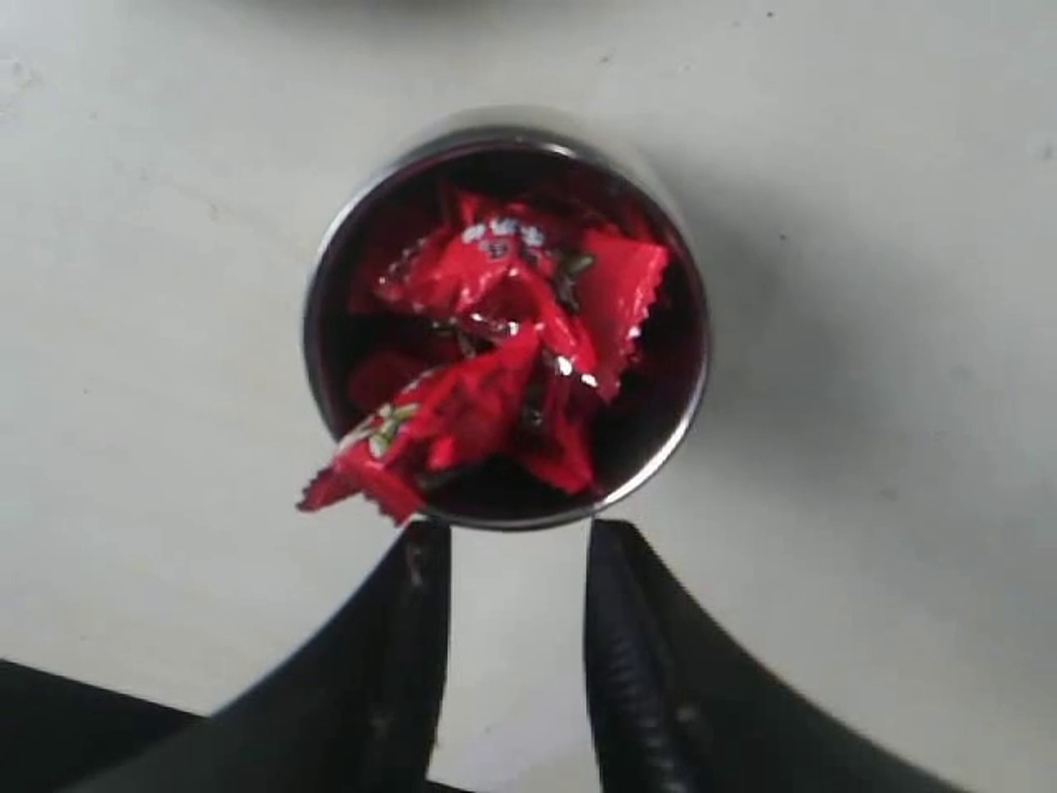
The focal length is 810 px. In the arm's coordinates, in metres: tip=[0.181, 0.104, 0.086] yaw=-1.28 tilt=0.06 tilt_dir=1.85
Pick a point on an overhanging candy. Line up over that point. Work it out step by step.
Overhanging candy: at (372, 471)
Where the gripper would land: (526, 528)
Offset right in the picture ≈ -0.022 m
Offset up in the picture ≈ 0.015 m
Picture right, in the arm's axes = (cos(yaw), sin(yaw)) = (cos(-1.28), sin(-1.28)) = (0.287, -0.958)
Picture up, in the arm's axes = (-sin(yaw), cos(yaw)) = (0.958, 0.287)
Move = offset right × picture right + offset up × picture up = -0.022 × (0.287, -0.958) + 0.015 × (0.958, 0.287) = (0.008, 0.025) m
Target = tip + move = (0.181, 0.104) + (0.008, 0.025) = (0.189, 0.129) m
Length of the move = √(0.008² + 0.025²) = 0.026 m
Lined up to begin with (within 0.02 m)? 0.026 ≥ 0.02, so no
